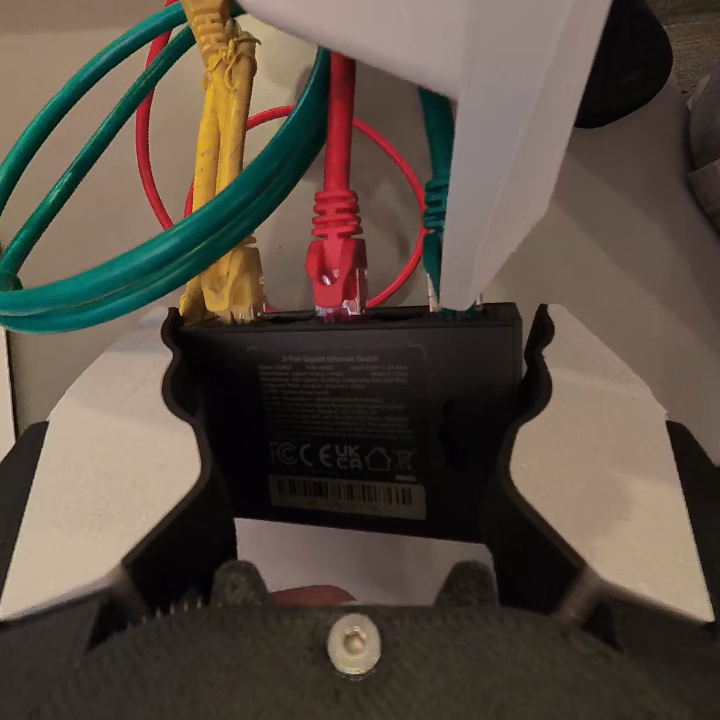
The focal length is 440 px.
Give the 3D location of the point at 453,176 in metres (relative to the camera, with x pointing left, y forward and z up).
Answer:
(-0.015, 0.067, 0.029)

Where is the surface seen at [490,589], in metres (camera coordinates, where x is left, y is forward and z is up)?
(-0.017, 0.059, -0.029)

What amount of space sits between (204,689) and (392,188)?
0.935 ft

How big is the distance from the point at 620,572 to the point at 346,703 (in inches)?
1.55

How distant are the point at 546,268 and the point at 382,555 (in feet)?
0.680

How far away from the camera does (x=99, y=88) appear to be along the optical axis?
269 mm

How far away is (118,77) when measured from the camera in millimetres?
271

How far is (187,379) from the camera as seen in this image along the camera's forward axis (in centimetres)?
10.1

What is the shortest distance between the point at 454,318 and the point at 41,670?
0.272 feet

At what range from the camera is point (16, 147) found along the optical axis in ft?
0.438

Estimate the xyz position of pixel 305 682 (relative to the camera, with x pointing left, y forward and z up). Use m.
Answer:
(0.006, 0.048, -0.033)

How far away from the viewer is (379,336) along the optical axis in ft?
0.316

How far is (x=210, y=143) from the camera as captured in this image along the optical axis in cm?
11.0

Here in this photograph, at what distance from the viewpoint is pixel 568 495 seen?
71 mm

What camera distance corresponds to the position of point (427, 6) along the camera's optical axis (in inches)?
2.30

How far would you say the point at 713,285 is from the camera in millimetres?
313

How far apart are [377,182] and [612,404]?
0.240m

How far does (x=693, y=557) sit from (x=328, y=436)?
0.070 metres
